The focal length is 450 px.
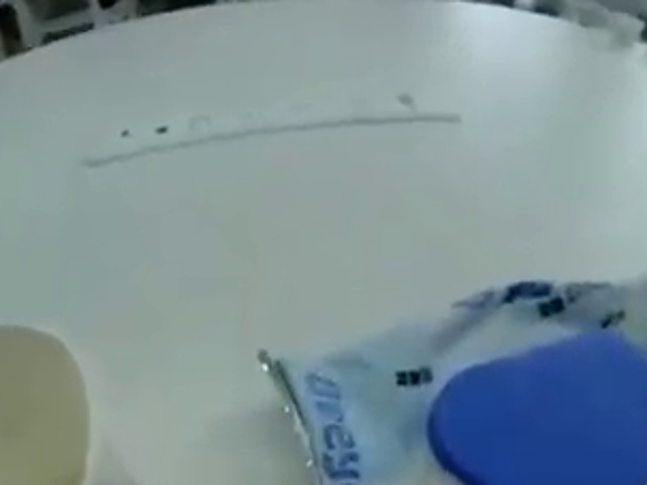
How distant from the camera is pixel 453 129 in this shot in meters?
0.334

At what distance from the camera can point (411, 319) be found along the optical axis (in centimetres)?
19.1

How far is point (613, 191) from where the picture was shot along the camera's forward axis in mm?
287

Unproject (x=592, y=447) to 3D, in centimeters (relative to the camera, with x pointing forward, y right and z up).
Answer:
(13.2, 10.0, -7.0)

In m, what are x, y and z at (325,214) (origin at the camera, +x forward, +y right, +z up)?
(0.247, 0.001, 0.015)

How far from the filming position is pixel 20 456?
99mm

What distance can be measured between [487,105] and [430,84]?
6.0cm

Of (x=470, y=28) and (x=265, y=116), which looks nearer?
(x=265, y=116)

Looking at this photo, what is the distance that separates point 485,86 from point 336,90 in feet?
0.506

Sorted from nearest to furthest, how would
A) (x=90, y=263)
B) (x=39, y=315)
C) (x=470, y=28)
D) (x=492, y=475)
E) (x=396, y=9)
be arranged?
(x=492, y=475), (x=39, y=315), (x=90, y=263), (x=470, y=28), (x=396, y=9)

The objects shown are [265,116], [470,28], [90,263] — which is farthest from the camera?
[470,28]

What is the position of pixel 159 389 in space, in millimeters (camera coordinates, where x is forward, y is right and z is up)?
(163, -65, -56)

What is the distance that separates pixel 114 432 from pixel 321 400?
0.083 metres

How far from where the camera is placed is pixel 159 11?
225.8 centimetres

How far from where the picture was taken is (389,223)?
0.242m

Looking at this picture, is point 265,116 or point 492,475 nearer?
point 492,475

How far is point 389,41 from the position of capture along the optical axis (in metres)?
0.522

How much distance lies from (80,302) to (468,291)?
0.188 m

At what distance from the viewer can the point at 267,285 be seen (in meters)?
0.207

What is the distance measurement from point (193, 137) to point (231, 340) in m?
0.192

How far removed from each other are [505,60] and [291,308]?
466mm

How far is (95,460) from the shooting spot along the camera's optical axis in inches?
2.60
